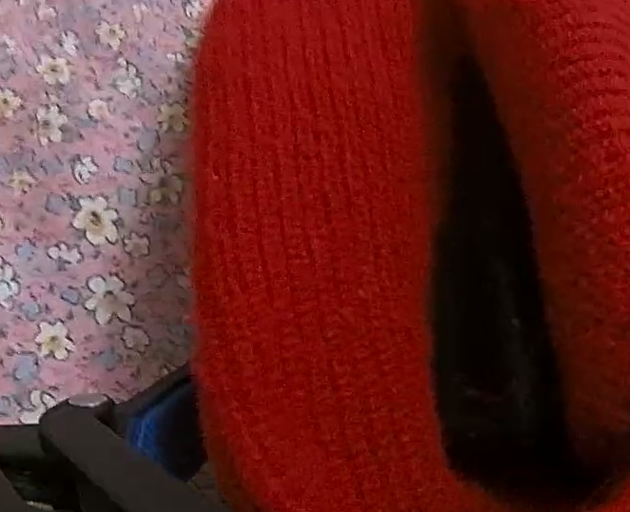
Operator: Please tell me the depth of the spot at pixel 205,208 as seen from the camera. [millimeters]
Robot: That's 133 mm.
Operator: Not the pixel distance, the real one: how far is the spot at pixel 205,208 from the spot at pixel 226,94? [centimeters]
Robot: They're about 2.8 cm apart.
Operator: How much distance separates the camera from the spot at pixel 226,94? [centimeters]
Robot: Approximately 14.7 cm.
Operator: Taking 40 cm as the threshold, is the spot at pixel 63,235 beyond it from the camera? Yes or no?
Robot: No.
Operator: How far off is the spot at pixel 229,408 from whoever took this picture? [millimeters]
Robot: It's 115 mm away.
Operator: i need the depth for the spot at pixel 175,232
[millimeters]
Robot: 182 mm from the camera.
